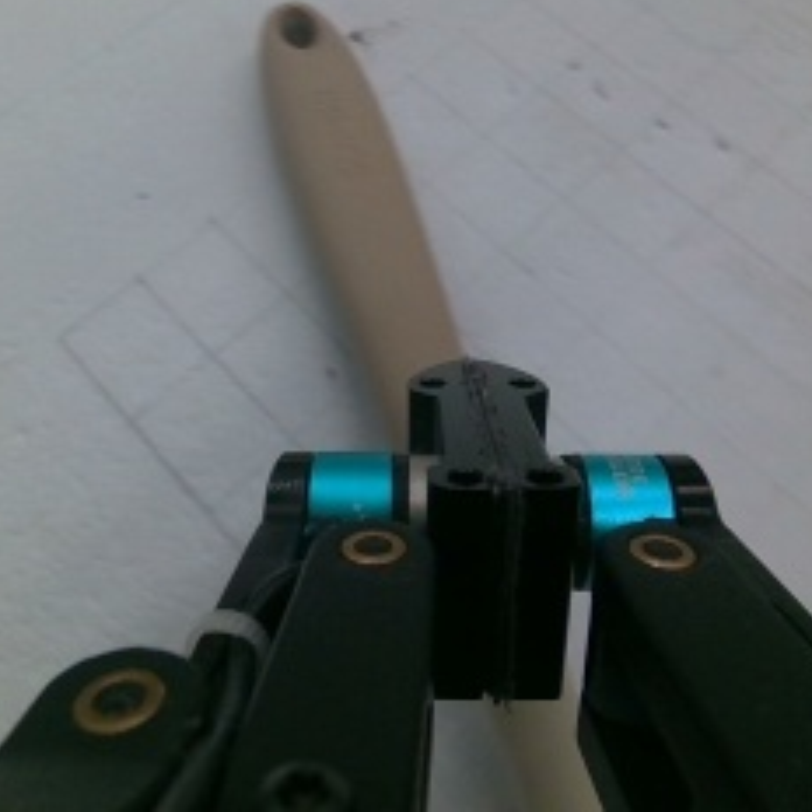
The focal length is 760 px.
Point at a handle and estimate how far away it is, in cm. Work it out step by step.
Location: (362, 197)
Edges: (312, 237), (414, 199)
Size in the image = √((414 − 312)² + (237 − 199)²) = 109 px
True size ≈ 2.3 cm
Depth = focal length × true size ÷ size in the image = 760 × 2.3 ÷ 109 = 16.0 cm
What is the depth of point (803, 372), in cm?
15.1
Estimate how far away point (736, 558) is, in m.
0.07
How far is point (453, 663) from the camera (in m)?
0.08
